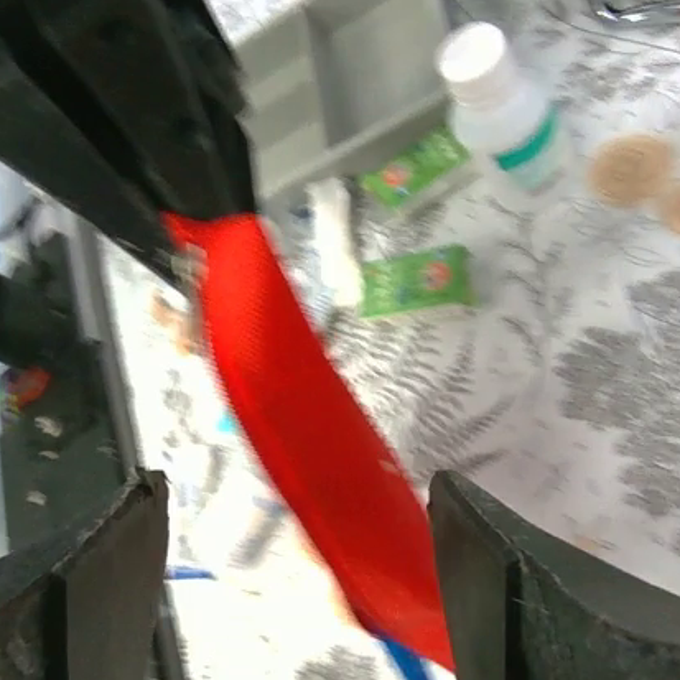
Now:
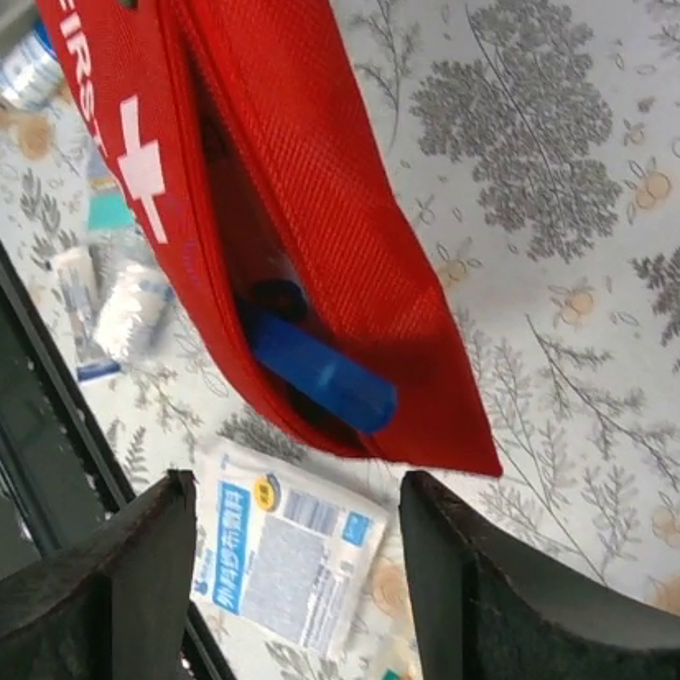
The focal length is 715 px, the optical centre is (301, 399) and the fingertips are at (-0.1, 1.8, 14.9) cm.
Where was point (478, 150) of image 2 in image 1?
[624, 423]
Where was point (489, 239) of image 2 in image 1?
[628, 522]
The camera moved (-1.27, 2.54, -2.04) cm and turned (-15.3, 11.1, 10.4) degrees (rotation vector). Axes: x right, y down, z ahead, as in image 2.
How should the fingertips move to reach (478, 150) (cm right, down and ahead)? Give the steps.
Same point in image 1: (624, 423)
Lens distortion: small
With the camera's turn undone = (624, 423) rotated by (15.3, -11.1, -10.4) degrees = (459, 189)
Shift in y = 189 - 150 = 39 px
Pixels from centre = 189 - 399 = -210 px
Depth = (focal length * move down - pixels from centre * move ahead) / shift = (715 * 2.54 - (-210) * (-2.04)) / 39 = (1816.1 - 428.4) / 39 = 1387.7 / 39 = 35.6 cm
Right of the camera = (x - centre x) * depth / focal length = (478 - 301) * 35.6 / 715 = 8.8 cm
Down from the camera = (y - centre y) * depth / focal length = (150 - 399) * 35.6 / 715 = -12.4 cm
From the fingertips = (right, down, depth) - fingertips = (8.8, -12.4, 35.6) - (-0.1, 1.8, 14.9) = (8.9, -14.2, 20.7) cm
Between the fingers? no
